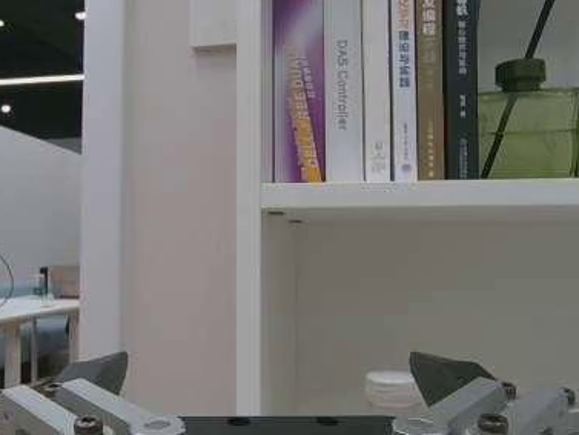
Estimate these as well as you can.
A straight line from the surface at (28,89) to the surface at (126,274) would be 680.3 cm long.
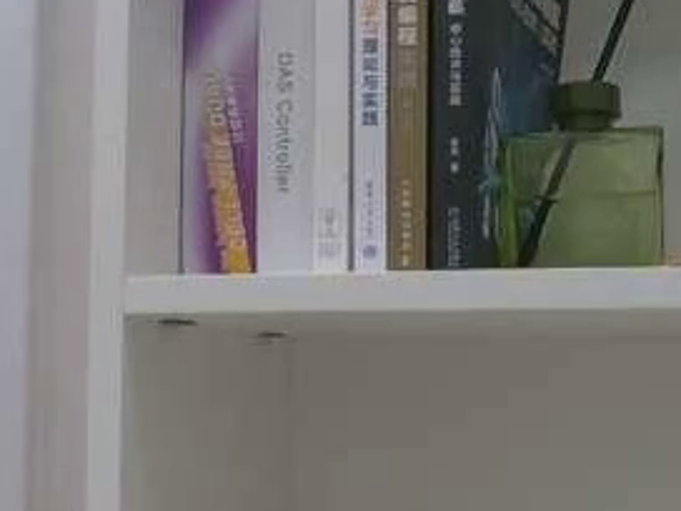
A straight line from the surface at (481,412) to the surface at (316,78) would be 26.2 cm long.
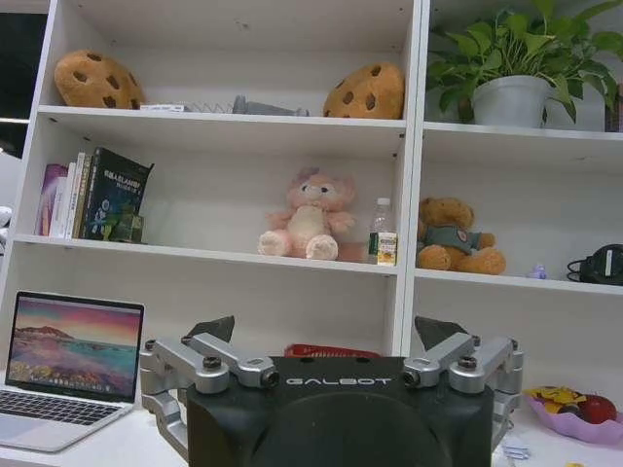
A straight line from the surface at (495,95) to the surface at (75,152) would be 117.7 cm long.
